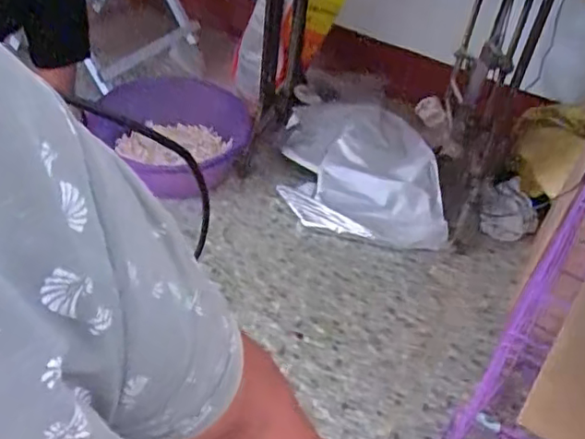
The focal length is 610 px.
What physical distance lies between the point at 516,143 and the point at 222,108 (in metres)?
0.731

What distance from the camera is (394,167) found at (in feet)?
4.435

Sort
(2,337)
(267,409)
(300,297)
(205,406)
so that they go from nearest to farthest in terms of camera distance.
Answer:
1. (2,337)
2. (205,406)
3. (267,409)
4. (300,297)

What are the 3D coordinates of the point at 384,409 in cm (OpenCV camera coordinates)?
(15.7, 32.3, 104.5)

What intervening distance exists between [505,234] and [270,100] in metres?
0.613

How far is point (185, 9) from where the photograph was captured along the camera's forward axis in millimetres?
1784

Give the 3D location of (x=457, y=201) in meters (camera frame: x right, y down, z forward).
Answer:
(0.359, -0.039, 1.336)

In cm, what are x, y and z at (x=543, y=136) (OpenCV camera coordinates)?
(57.0, -18.8, 139.4)

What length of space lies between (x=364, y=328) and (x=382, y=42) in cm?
72.3

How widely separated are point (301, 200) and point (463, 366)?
0.474m

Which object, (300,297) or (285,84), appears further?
(285,84)

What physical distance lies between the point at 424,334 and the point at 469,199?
1.098 feet

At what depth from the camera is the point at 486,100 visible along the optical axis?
1.442m

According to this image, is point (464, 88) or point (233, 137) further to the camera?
point (233, 137)

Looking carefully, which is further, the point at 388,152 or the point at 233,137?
the point at 233,137

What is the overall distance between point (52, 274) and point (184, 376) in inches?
3.53

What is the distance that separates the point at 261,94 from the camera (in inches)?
56.84

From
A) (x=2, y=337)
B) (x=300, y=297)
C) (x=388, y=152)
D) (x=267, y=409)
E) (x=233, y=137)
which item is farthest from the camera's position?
(x=233, y=137)

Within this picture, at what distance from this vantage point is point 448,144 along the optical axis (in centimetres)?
154.5

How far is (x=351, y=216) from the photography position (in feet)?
4.255

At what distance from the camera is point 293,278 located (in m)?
1.226

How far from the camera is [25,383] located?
0.172 meters

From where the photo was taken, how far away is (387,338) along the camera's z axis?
3.764ft
